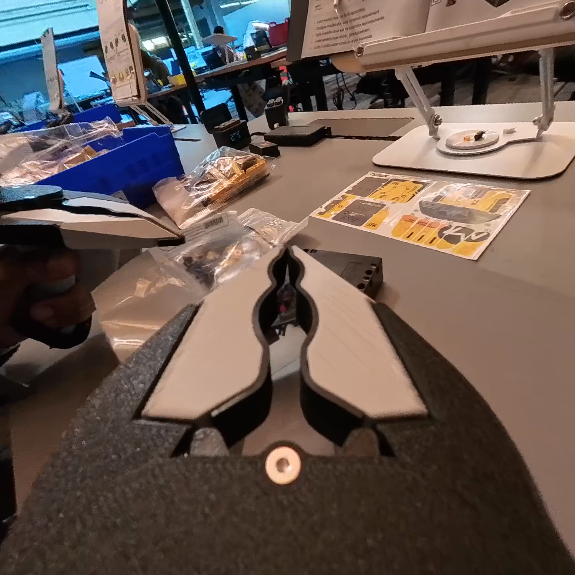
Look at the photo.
Between the spot at pixel column 509, row 201 and the spot at pixel column 249, row 308, the one more in the foreground is the spot at pixel column 249, row 308.
Along the camera's viewing axis, the spot at pixel column 226, row 120 is 68.4 centimeters out.
The spot at pixel column 118, row 193 is more remote from the camera than the spot at pixel column 194, row 246 by 18.5 centimeters.
The spot at pixel column 532, row 484 has a depth from the camera of 5.4 centimeters.
